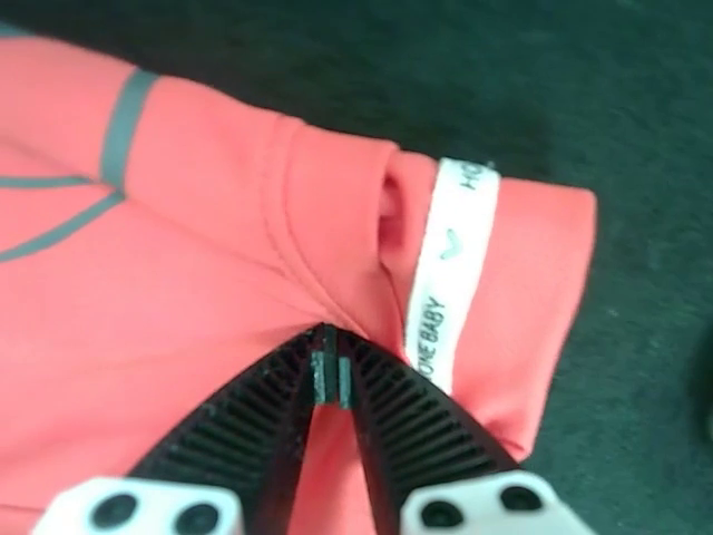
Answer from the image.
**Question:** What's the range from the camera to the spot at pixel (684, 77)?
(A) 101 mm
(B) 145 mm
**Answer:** A

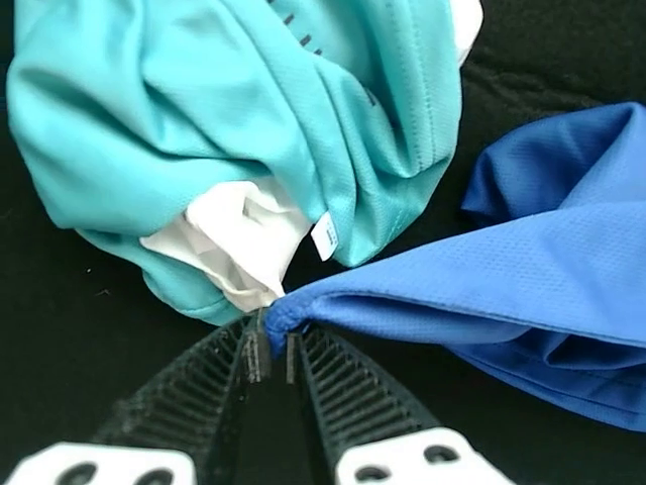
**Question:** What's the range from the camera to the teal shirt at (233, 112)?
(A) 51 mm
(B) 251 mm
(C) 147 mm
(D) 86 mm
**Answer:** C

